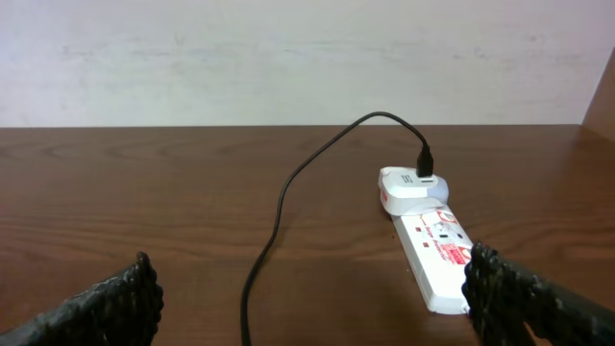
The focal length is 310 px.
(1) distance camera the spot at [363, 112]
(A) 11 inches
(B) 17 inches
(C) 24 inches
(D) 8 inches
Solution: C
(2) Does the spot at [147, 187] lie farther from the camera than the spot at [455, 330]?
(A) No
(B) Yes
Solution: B
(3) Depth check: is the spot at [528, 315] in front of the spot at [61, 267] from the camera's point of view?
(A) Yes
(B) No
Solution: A
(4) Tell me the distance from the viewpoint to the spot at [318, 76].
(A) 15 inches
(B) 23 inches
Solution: B
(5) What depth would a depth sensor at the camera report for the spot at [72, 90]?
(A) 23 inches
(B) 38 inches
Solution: A
